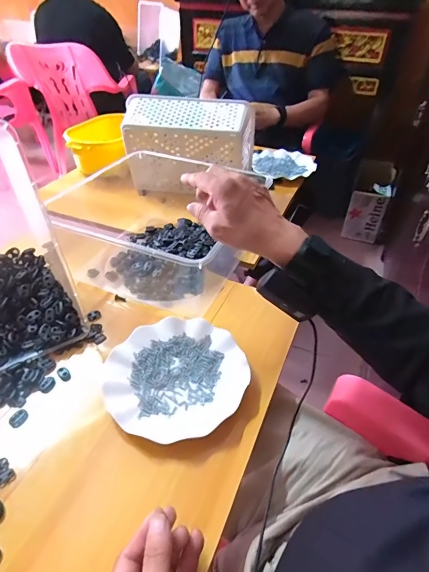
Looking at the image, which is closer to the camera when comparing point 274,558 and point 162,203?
point 274,558

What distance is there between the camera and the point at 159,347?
0.512 metres

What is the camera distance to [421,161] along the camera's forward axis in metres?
1.302

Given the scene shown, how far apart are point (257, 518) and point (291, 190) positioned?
0.758 m

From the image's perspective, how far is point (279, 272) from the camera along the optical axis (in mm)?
395

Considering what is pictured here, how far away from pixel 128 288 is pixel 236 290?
0.190 metres

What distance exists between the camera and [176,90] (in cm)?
169.9

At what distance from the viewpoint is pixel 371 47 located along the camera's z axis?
134.8 cm

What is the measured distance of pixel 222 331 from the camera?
51.9 cm

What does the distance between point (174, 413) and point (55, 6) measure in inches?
82.44

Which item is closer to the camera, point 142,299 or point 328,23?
point 142,299

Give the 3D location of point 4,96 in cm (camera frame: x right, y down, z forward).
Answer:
(-108.8, -98.4, 185.8)

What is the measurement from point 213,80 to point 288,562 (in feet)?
4.943

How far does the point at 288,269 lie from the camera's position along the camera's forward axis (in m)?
0.393

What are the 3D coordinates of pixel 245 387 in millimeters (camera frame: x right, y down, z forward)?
(40, 130, 448)

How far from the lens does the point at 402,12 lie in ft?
4.122

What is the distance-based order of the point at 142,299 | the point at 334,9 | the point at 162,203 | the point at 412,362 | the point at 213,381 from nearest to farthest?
the point at 412,362, the point at 213,381, the point at 142,299, the point at 162,203, the point at 334,9

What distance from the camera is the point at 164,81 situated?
5.516 feet

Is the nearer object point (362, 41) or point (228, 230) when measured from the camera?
point (228, 230)

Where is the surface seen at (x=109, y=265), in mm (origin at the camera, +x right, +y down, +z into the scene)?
(-200, -39, 679)

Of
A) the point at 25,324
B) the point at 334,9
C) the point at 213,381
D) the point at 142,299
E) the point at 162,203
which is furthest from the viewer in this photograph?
the point at 334,9

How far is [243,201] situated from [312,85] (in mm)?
1321

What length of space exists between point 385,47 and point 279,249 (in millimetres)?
1410
